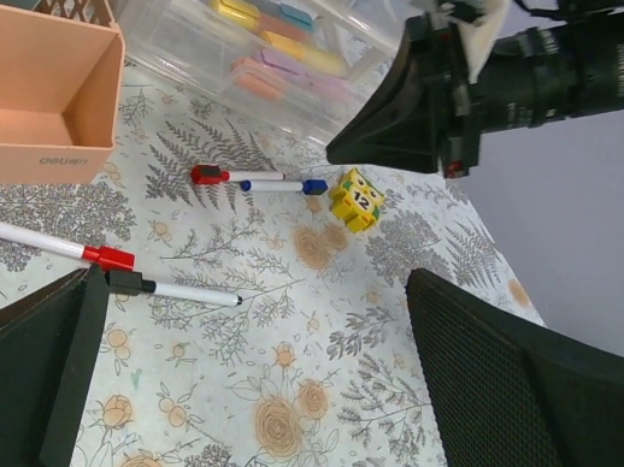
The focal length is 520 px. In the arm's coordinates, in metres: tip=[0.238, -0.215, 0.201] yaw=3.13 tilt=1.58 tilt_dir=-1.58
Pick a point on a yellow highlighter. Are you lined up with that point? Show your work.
Yellow highlighter: at (321, 59)
Where the gripper would land if lowered straight down: (44, 438)
Gap right in the picture ≈ 0.137 m
Gap up in the picture ≈ 0.344 m
Picture right, in the arm's axes = (cos(yaw), sin(yaw)) = (cos(3.13), sin(3.13)) = (-1.000, 0.012)
Picture up, in the arm's axes = (-sin(yaw), cos(yaw)) = (-0.012, -1.000)
Move = gap right × picture right + gap up × picture up = 0.137 × (-1.000, 0.012) + 0.344 × (-0.012, -1.000) = (-0.141, -0.342) m
Goal = tip + move = (0.238, -0.215) + (-0.141, -0.342) = (0.097, -0.557) m
Distance to move = √((-0.141)² + (-0.342)²) = 0.370 m
Lined up (within 0.02 m)? 0.370 ≥ 0.02, so no
